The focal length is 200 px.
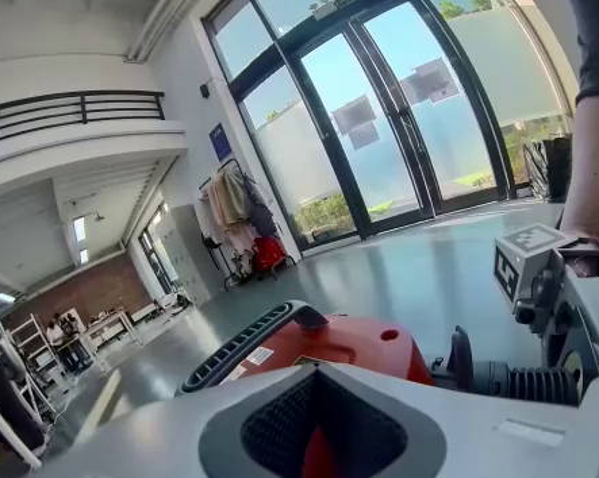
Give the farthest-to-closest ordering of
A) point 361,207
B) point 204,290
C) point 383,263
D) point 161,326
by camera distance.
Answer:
point 161,326 → point 204,290 → point 361,207 → point 383,263

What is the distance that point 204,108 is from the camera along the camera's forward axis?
2.626 metres

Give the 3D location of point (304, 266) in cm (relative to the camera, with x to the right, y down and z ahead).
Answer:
(6.1, 31.8, 233.7)

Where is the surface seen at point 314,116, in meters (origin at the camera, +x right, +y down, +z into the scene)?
(0.151, -1.417, 2.218)

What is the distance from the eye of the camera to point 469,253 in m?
0.959

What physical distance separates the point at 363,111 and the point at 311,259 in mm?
1803

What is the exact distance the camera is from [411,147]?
1.850 m

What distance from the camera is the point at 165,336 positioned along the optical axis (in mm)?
1954

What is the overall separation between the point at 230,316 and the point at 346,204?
1738mm

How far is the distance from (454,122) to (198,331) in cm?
317.3

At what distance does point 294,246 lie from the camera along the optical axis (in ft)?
9.164

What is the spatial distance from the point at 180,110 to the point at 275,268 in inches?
116.65

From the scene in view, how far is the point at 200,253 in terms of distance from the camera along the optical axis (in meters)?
3.197

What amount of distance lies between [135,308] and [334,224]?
7172mm

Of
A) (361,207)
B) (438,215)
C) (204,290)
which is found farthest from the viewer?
(204,290)

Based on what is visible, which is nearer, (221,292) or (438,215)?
(438,215)

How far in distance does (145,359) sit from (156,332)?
2434 mm

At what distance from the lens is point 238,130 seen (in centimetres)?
258.5

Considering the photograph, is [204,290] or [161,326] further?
[161,326]

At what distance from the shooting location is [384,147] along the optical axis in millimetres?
1997

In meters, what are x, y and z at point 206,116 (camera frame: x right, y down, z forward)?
(-1.338, -1.767, 2.655)

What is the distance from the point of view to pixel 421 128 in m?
1.767

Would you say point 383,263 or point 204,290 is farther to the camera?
point 204,290
